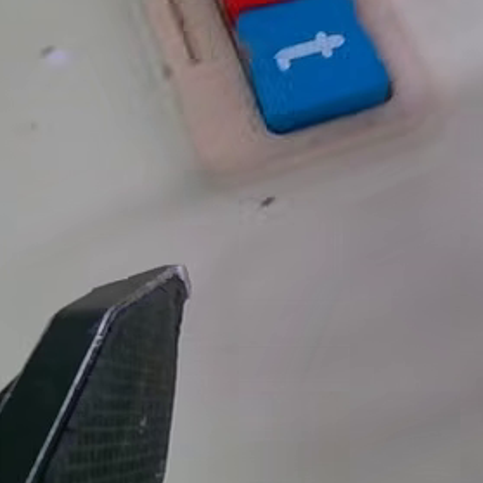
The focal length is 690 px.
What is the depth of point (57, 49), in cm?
17.6
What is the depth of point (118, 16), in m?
0.18
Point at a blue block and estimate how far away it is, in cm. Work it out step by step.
Pixel: (312, 61)
Edges: (252, 78), (370, 40)
Apparent size = √((370 − 252)² + (78 − 40)²) = 124 px
Actual size ≈ 3.2 cm
Distance from the camera = focal length × actual size ÷ apparent size = 690 × 3.2 ÷ 124 = 17.8 cm
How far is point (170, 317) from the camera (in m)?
0.09
